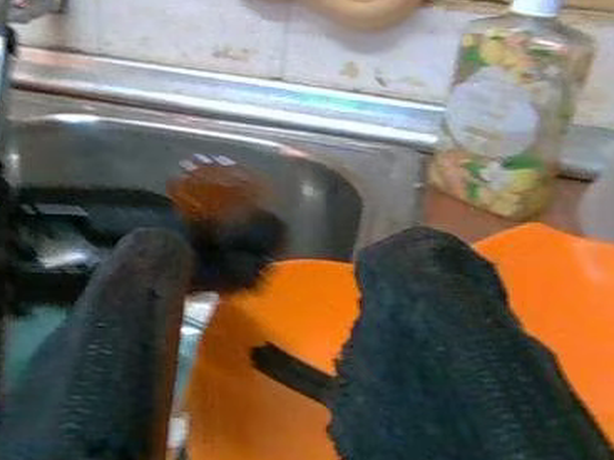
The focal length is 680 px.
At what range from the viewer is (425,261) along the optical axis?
0.087 metres

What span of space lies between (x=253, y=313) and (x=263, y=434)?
0.065 m

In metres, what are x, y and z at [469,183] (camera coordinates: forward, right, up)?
(0.488, 0.112, 0.033)

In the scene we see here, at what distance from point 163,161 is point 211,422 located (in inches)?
14.19

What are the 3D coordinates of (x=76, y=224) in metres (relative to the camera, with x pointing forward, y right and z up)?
(0.190, -0.068, 0.001)

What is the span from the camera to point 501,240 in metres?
0.310

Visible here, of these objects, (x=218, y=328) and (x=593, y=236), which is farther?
(x=593, y=236)

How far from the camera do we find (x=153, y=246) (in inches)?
3.55

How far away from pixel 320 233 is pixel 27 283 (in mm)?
352

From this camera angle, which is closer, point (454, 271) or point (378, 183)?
point (454, 271)

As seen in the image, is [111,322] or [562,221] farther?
[562,221]

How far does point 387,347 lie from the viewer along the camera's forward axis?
8.1cm

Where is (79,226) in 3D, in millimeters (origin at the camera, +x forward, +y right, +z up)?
(191, -67, 1)

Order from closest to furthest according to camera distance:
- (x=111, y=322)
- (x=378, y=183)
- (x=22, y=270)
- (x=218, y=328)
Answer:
(x=111, y=322)
(x=22, y=270)
(x=218, y=328)
(x=378, y=183)

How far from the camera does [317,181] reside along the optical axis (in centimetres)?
52.4

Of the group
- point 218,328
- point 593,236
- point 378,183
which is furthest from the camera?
point 378,183

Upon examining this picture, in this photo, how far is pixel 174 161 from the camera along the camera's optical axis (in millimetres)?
572

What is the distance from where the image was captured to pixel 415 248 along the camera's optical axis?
9.1 centimetres

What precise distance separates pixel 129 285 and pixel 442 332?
1.44 inches

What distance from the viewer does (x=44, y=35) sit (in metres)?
0.659

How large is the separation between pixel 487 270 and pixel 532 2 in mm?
405

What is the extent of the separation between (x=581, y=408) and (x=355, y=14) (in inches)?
21.10

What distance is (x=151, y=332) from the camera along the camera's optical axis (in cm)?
7.5
